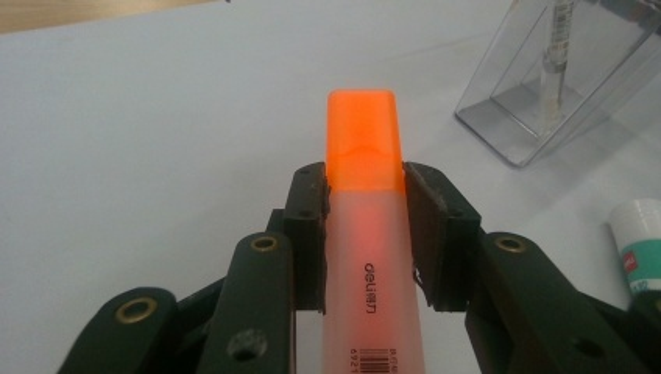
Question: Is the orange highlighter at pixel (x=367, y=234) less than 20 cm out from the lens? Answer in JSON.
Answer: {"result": true}

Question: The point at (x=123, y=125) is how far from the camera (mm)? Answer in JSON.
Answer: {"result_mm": 186}

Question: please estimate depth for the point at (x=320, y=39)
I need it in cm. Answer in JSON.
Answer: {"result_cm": 27.1}

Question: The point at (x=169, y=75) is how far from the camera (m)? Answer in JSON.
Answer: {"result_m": 0.218}

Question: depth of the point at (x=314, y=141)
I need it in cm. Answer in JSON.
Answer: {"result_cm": 20.0}

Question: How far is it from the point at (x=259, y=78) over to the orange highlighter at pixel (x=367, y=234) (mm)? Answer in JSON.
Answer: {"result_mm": 179}

